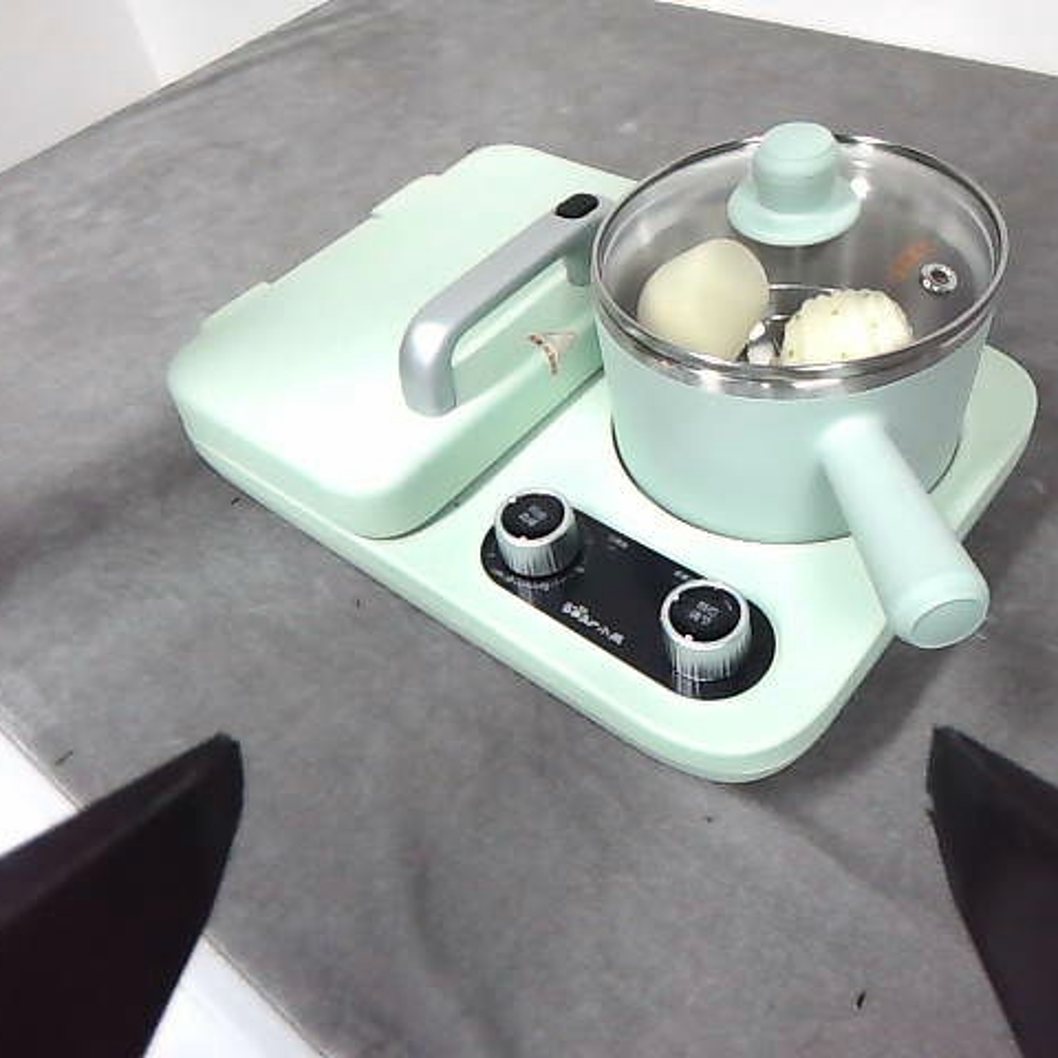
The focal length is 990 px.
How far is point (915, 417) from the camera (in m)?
0.36
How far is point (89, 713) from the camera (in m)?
0.46
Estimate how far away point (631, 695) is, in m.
0.37
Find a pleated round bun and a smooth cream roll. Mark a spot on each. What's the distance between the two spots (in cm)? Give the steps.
Pleated round bun: pixel (847, 329), depth ≈ 38.6 cm
Smooth cream roll: pixel (704, 294), depth ≈ 41.7 cm
Gap across the image ≈ 5.6 cm
Depth gap = 41.7 − 38.6 = 3.1 cm
Total distance = √(gap across the image² + depth gap²) = √(5.6² + 3.1²) = 6.4 cm
